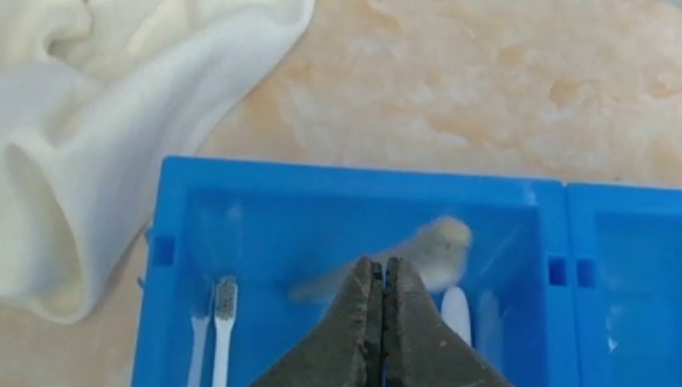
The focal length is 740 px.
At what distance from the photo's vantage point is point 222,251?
330 mm

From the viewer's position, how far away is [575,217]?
27.4 cm

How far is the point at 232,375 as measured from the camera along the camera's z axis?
13.86 inches

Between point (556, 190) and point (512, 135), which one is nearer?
point (556, 190)

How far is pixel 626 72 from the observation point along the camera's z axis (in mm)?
438

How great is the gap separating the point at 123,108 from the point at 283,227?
0.271ft

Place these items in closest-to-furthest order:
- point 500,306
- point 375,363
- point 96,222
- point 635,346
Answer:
point 375,363, point 96,222, point 500,306, point 635,346

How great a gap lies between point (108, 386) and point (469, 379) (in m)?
0.297

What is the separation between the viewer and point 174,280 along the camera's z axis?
0.259m

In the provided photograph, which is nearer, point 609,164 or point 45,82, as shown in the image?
point 45,82

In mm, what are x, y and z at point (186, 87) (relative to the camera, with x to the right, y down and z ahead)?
(-72, -50, 351)

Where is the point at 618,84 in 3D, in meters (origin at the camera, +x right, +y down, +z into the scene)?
(0.168, -0.066, 0.435)

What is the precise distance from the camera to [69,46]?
0.409 m

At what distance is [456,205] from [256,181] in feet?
0.245

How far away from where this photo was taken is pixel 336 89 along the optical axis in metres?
0.420

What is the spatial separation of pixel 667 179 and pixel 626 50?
0.289ft

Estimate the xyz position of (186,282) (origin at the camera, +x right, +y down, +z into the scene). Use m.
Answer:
(-0.057, 0.033, 0.280)

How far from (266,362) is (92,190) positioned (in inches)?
4.69

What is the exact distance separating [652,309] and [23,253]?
0.979 ft

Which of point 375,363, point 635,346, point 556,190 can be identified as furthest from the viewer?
point 635,346

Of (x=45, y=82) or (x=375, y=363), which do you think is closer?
(x=375, y=363)

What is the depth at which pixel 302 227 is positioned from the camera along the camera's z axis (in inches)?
11.82

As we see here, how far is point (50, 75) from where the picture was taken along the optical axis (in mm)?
319
